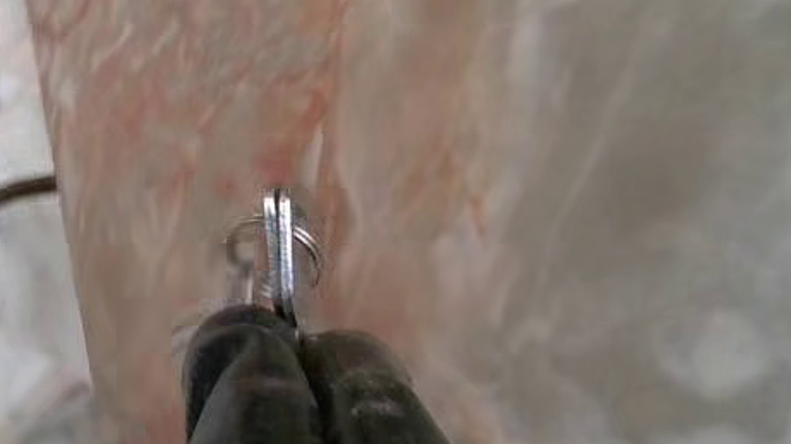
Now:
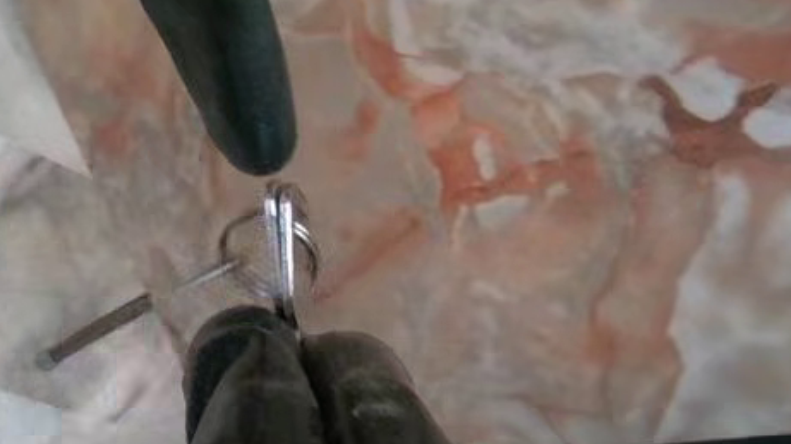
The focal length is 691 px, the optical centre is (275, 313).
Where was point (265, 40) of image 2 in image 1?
moved
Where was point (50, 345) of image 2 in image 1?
out of view
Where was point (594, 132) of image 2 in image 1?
out of view
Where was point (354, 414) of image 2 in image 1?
on the gripper
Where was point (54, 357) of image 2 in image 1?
out of view
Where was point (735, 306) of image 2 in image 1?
out of view
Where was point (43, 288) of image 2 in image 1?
out of view
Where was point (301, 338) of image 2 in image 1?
on the gripper
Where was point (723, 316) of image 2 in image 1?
out of view
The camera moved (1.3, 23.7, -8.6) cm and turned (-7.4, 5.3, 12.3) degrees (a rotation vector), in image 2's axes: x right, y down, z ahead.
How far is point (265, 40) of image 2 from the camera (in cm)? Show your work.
Match in image 1: it moved, so can't triangulate
Estimated depth ≈ 12.5 cm
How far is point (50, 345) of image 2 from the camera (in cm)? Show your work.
Match in image 1: out of view, so can't triangulate
Estimated depth ≈ 84.3 cm
